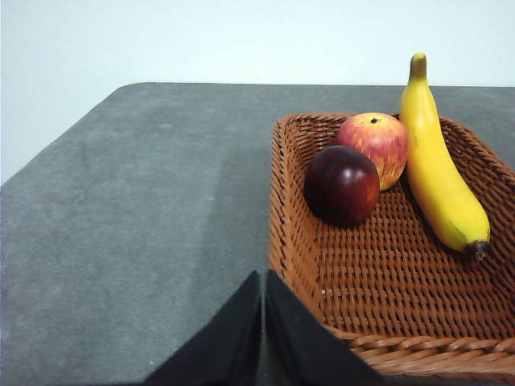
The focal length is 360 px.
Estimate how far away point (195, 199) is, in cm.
37.0
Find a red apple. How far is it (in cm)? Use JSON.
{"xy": [374, 144], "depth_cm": 32.9}
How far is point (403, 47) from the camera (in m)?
0.662
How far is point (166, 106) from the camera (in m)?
0.599
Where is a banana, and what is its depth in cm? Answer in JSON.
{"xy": [434, 161], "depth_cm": 32.9}
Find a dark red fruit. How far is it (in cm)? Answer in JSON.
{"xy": [342, 183], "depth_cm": 29.1}
